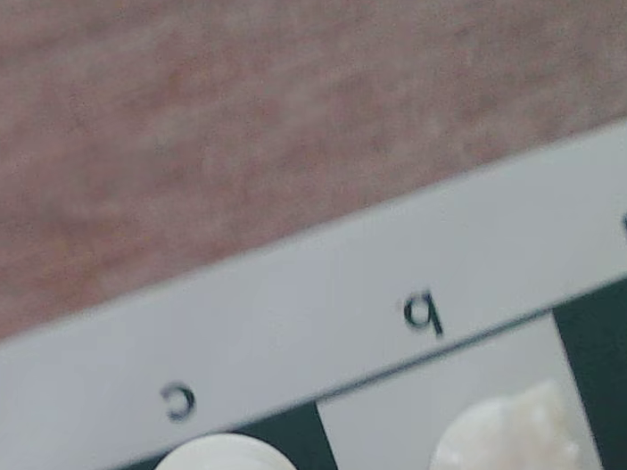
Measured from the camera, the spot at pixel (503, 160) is 16.9cm away.
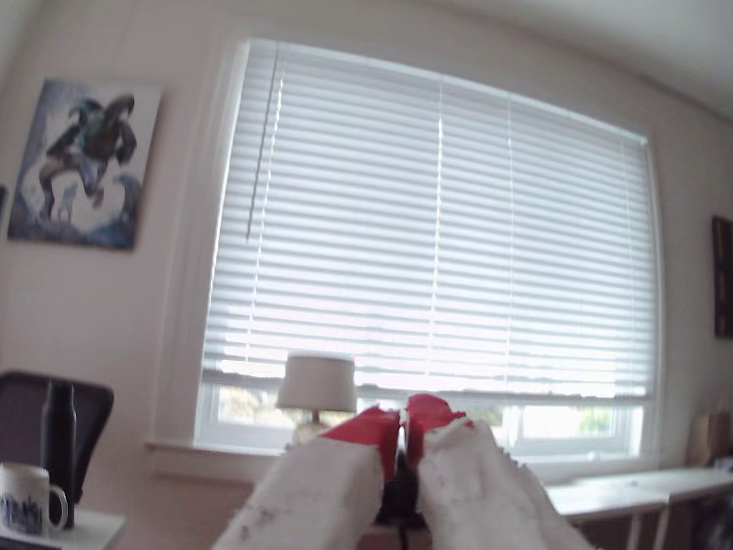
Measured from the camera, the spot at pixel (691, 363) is 225.4cm away.
